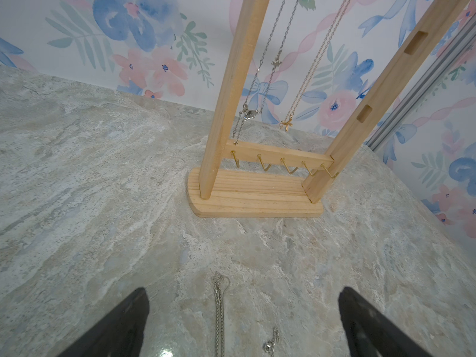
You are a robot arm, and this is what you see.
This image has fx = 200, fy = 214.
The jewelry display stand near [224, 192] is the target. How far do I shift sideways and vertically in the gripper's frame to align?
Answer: 3.3 centimeters to the left and 6.9 centimeters down
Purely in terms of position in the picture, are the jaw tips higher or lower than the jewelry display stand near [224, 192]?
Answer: lower
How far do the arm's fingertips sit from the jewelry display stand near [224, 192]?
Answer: roughly 22.5 centimeters
